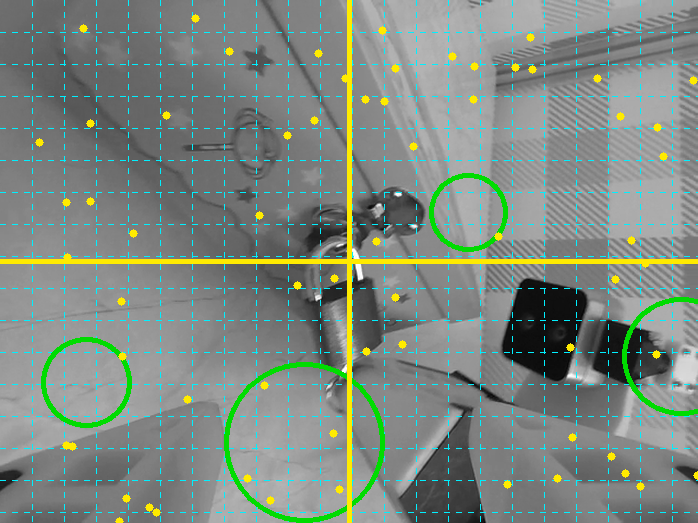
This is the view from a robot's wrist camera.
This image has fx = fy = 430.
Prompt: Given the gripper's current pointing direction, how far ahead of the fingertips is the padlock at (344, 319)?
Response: around 4.8 centimeters

